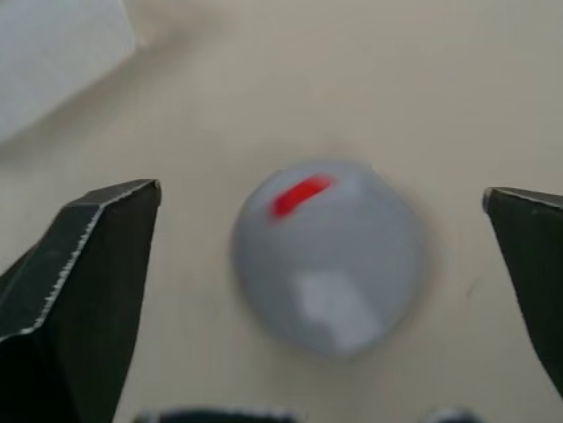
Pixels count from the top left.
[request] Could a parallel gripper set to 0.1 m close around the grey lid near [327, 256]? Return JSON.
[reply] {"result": true}
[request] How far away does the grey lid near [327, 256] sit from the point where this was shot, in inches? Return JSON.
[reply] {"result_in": 6.3}
